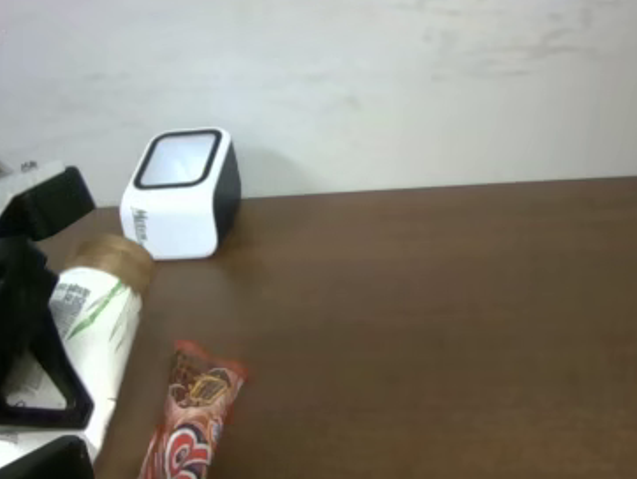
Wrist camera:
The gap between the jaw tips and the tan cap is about 0.261 m.
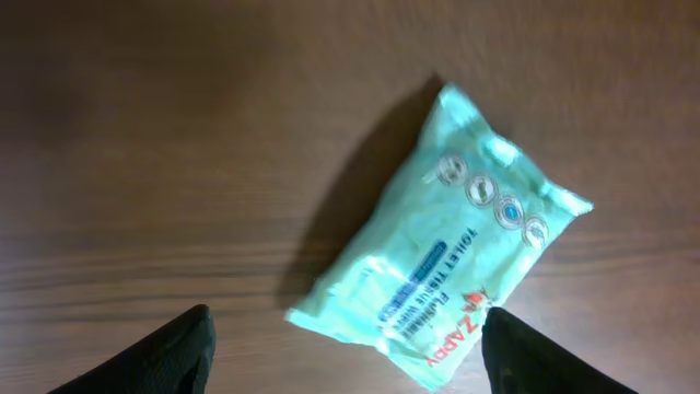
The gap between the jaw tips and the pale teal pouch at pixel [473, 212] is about 0.078 m.
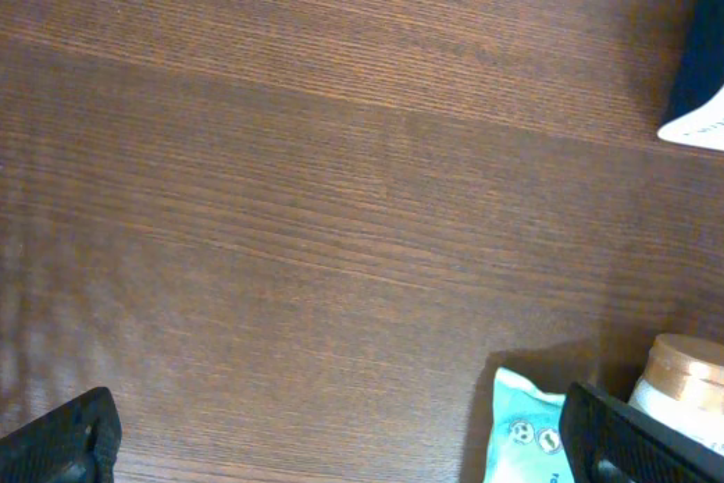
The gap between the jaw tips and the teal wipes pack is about 0.222 m.
